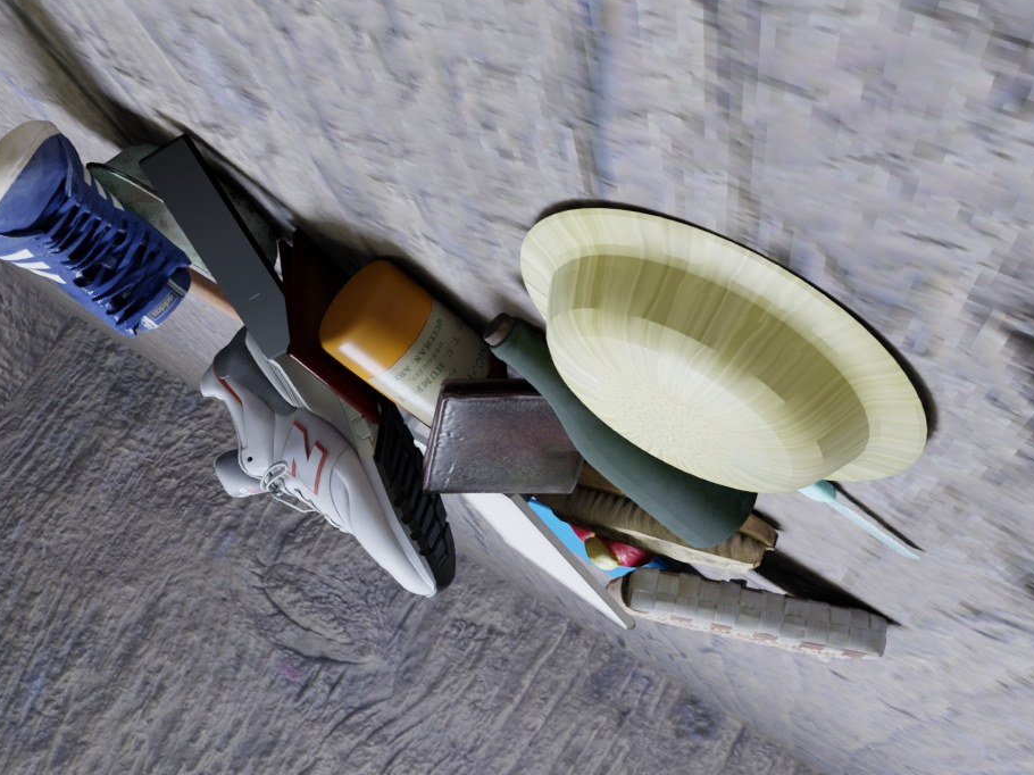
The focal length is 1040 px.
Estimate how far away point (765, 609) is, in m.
0.755
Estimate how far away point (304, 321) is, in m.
0.677
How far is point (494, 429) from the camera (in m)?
0.615
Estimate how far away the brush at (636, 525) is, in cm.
73.1
